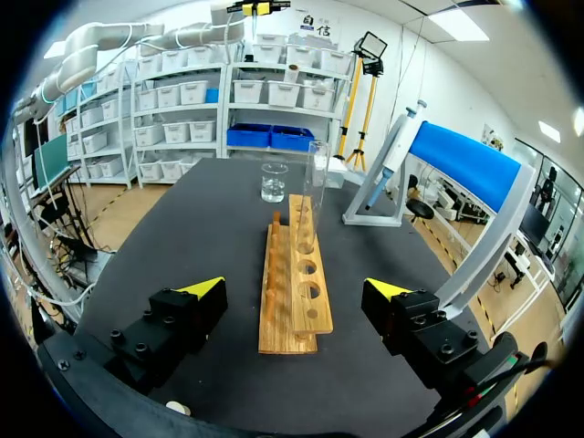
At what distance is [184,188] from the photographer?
0.48 m

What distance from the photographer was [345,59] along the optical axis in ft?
4.42

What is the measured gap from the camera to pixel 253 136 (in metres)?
1.69

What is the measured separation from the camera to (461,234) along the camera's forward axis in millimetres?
1986

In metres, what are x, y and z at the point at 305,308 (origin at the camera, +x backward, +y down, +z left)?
(-0.158, 0.086, -0.008)

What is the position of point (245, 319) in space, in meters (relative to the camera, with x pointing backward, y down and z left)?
(-0.218, 0.139, 0.065)

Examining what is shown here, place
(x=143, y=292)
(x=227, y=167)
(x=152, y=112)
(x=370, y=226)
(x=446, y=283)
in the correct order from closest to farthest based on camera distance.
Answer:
(x=446, y=283), (x=143, y=292), (x=370, y=226), (x=227, y=167), (x=152, y=112)

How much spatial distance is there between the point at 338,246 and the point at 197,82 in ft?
6.19

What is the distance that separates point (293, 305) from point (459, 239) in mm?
2278

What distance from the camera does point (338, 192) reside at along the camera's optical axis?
580mm

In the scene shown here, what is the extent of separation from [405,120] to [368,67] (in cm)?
197.6

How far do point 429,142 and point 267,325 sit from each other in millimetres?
353

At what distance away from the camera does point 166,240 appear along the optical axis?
0.31 m

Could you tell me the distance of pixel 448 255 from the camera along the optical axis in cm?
157.5

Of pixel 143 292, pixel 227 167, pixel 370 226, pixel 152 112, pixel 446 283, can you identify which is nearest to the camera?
pixel 446 283

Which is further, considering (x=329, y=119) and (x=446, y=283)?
(x=329, y=119)

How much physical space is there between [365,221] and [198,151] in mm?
2236

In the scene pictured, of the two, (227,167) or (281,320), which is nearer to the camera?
(281,320)

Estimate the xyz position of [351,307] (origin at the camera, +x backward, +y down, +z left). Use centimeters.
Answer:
(-25.1, 13.9, -8.2)

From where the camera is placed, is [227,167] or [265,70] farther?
[265,70]

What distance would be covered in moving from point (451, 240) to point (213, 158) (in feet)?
8.54

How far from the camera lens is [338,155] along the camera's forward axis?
180.3 cm

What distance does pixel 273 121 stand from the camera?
2163 mm
